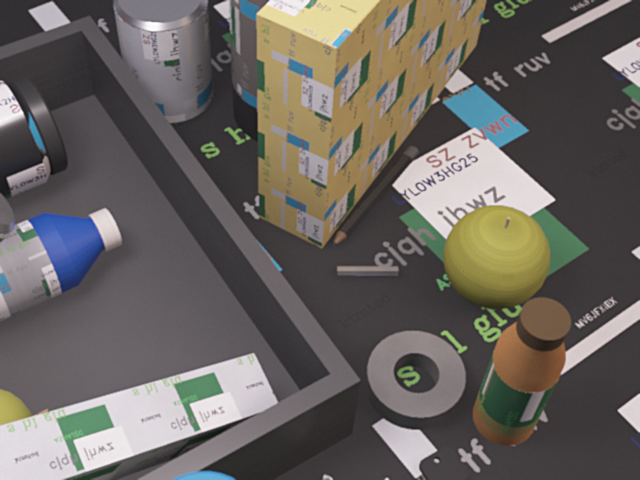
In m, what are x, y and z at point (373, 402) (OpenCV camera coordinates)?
(0.037, 0.113, 0.664)

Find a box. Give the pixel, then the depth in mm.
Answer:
[346, 97], 644 mm

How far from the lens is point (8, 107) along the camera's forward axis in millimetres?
707

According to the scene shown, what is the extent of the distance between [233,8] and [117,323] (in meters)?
0.252

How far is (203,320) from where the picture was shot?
703 millimetres

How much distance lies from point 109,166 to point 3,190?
97 millimetres

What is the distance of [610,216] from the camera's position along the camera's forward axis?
2.572ft

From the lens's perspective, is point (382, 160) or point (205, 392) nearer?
point (205, 392)

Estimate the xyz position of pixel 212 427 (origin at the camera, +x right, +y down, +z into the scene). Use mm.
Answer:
(-66, 114, 584)

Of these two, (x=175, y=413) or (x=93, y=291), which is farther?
(x=93, y=291)

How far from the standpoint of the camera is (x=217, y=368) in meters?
0.609

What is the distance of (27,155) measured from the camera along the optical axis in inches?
28.05

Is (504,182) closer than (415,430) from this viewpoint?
No

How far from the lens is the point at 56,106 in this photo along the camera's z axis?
82.5cm

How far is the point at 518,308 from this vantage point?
72.5 cm

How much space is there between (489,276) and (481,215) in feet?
0.154

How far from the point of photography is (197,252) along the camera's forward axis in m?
0.740

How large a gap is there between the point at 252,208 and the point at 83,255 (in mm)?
149
